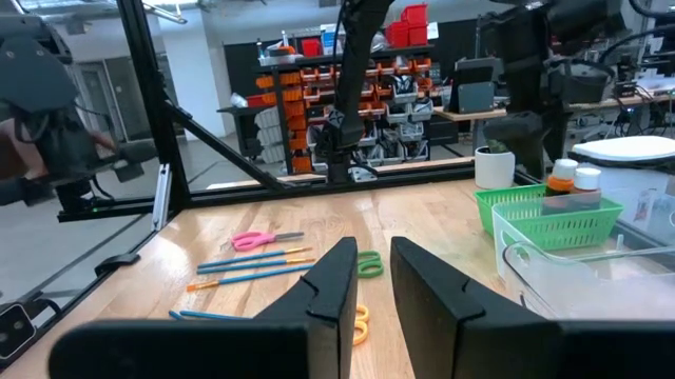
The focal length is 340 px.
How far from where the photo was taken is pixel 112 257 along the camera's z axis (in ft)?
1.773

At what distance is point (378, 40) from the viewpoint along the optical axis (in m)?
2.189

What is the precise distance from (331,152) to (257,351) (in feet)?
2.319

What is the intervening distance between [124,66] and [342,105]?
15.904ft

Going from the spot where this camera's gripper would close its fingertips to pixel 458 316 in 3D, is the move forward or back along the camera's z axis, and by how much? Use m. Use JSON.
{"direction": "back", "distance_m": 0.049}

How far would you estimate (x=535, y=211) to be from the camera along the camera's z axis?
419 mm

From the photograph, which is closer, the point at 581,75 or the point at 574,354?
the point at 574,354

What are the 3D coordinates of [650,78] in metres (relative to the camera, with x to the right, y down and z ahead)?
(2.364, -0.861, 2.574)

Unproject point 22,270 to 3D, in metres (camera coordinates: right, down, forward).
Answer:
(-2.231, 0.555, 2.372)

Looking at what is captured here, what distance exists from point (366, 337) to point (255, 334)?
0.324 m

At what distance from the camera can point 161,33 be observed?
15.217 feet

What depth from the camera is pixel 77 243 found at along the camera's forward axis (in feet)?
8.953

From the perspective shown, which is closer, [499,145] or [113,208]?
[499,145]

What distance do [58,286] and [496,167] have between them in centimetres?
272.6

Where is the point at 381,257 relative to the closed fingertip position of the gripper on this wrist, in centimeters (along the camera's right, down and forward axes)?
(4.7, 7.4, 36.5)

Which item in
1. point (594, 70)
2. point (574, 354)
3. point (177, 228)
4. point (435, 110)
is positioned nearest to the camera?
point (574, 354)

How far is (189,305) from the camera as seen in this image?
0.410 meters

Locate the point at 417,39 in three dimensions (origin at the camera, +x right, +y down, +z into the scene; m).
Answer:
(0.487, -0.961, 2.144)

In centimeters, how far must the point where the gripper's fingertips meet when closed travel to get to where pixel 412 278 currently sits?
2.8

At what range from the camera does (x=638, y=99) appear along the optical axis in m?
2.149

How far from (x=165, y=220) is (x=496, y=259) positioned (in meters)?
0.601

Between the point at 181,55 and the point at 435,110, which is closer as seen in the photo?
the point at 435,110

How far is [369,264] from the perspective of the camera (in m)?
0.451

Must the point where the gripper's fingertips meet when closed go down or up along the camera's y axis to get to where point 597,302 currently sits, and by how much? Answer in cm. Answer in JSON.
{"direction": "down", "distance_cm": 7.5}

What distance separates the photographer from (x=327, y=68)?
2399 millimetres

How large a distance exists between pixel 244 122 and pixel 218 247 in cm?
328.5

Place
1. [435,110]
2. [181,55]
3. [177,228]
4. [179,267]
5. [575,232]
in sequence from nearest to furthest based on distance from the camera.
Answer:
[575,232] < [179,267] < [177,228] < [435,110] < [181,55]
